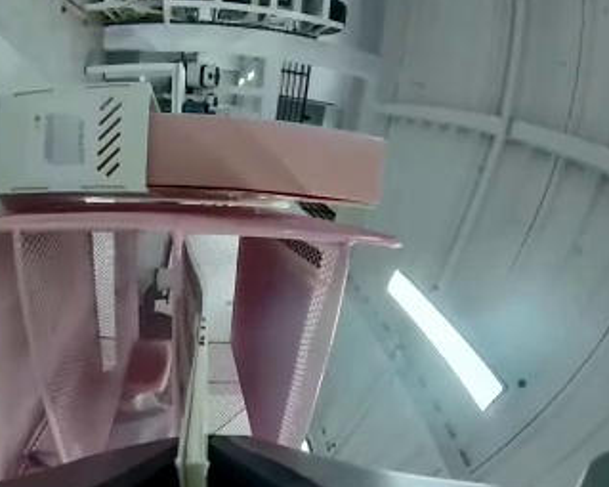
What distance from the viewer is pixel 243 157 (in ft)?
0.72

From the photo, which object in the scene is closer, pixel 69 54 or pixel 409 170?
pixel 69 54

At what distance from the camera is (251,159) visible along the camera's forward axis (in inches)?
8.80

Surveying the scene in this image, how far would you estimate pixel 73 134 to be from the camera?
0.532ft

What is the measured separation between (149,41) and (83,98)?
116.44 inches

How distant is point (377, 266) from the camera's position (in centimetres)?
332.9

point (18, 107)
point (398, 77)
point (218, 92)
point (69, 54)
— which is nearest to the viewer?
point (18, 107)

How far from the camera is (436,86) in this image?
8.586ft

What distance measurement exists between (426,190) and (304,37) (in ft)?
5.93

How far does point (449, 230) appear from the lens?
8.066 feet

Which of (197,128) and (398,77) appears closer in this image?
(197,128)

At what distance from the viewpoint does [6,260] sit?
0.15 metres

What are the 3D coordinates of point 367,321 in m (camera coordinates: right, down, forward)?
(0.682, 0.797, 3.064)

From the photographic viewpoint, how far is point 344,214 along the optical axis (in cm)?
363.5

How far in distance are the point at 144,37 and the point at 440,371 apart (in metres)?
3.85

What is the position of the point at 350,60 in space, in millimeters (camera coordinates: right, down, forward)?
(553, -1858, 2908)

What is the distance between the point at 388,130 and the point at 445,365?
7.848 feet

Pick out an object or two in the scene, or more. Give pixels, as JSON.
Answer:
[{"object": "organizer", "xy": [67, 342]}, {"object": "notebook", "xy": [186, 363]}]
